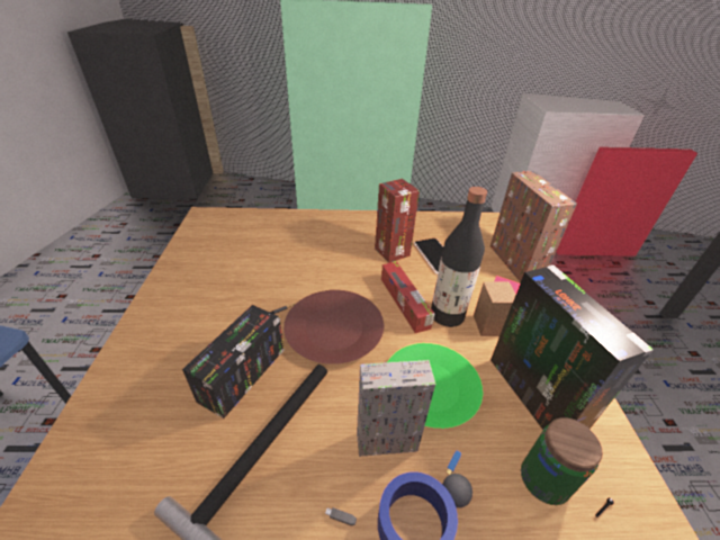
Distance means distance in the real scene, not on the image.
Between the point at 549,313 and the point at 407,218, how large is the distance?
0.43 m

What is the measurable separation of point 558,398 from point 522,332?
11.2 centimetres

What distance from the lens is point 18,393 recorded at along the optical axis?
1557 millimetres

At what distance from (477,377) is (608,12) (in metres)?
2.33

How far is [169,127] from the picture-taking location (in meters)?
2.48

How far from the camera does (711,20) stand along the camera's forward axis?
196.9 centimetres

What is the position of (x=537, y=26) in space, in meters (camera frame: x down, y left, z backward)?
(-1.354, -0.985, -2.138)

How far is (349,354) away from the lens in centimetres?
73.7

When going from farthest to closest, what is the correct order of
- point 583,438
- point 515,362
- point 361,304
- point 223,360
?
point 361,304, point 515,362, point 223,360, point 583,438

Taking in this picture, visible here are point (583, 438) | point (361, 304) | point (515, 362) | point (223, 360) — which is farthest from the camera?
point (361, 304)

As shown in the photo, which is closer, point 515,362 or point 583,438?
point 583,438

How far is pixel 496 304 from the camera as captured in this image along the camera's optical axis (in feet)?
2.43

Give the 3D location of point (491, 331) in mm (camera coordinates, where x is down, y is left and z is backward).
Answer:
(126, -269, -790)

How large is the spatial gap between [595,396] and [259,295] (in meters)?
0.66

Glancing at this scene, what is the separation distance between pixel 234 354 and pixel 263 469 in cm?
17.9

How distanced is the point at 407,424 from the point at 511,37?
2.39 m

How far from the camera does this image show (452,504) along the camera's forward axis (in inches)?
19.98

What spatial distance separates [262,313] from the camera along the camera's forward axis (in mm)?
701

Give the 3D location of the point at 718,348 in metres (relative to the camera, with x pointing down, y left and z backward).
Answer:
(0.378, -1.730, -1.857)

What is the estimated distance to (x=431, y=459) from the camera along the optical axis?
600 millimetres

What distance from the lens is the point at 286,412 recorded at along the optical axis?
628mm

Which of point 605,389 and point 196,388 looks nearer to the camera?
point 605,389

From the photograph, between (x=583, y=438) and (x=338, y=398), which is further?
(x=338, y=398)
